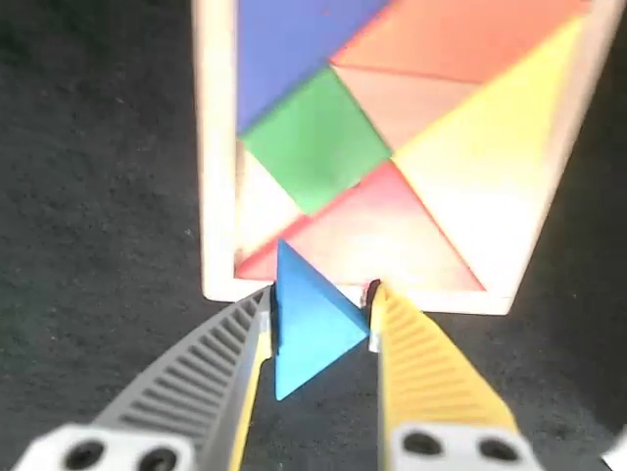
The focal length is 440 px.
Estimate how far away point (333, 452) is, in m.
0.22
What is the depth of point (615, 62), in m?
0.14
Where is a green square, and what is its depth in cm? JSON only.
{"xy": [315, 136], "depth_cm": 14.5}
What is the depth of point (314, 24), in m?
0.13
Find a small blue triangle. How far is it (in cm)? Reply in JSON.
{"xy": [309, 333], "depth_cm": 12.4}
